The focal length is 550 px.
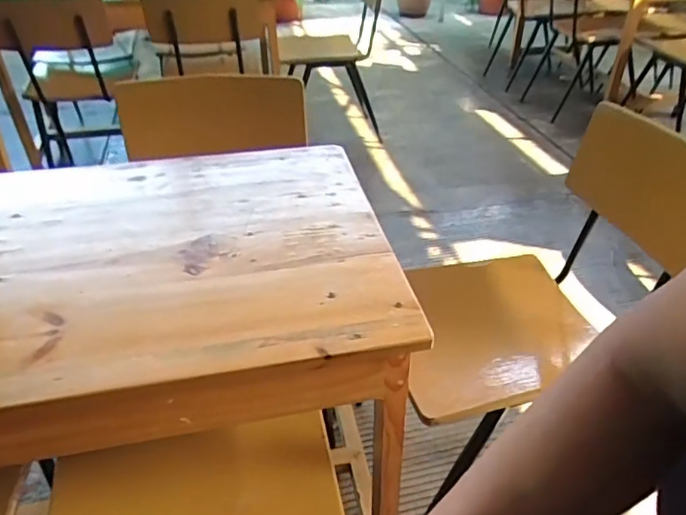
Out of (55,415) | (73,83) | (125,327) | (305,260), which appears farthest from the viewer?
(73,83)

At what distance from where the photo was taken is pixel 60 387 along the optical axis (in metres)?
0.61

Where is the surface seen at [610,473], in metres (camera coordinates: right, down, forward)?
(0.157, 0.126, 0.305)

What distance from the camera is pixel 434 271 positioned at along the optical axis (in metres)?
1.25

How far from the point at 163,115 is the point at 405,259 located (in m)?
0.99

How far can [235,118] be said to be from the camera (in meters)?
1.40

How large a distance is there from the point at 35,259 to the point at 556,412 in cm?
75.1

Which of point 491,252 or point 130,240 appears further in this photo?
point 491,252

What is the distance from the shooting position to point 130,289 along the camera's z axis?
750 millimetres

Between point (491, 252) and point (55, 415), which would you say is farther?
point (491, 252)

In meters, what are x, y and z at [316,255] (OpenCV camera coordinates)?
(-0.036, 0.001, 0.807)

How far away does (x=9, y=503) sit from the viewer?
78.7 cm

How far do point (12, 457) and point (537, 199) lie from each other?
2181 mm

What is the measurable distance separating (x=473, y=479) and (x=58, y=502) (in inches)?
25.38

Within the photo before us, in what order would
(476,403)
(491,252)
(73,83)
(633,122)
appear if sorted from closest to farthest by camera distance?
1. (476,403)
2. (633,122)
3. (491,252)
4. (73,83)

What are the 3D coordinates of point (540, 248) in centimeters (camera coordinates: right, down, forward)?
(73.8, -2.8, 204.1)

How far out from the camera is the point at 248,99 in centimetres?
135.3

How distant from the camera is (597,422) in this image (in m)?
0.31

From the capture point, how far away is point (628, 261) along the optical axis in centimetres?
202.1

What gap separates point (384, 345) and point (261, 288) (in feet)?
0.64

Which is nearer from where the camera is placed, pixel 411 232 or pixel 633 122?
pixel 633 122

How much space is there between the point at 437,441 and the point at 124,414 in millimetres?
916

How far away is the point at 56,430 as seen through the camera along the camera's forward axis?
640mm
